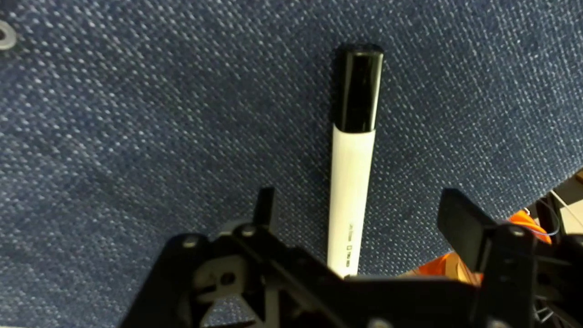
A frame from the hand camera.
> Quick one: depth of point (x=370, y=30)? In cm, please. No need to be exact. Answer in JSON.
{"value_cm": 14}
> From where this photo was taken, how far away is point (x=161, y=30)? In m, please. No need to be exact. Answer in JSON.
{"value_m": 0.13}
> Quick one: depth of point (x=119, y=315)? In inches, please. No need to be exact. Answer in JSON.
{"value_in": 8}
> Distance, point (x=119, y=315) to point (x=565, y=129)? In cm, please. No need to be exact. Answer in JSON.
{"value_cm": 28}
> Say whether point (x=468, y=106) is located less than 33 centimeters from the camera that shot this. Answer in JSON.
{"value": true}
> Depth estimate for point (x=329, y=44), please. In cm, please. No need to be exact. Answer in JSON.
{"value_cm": 14}
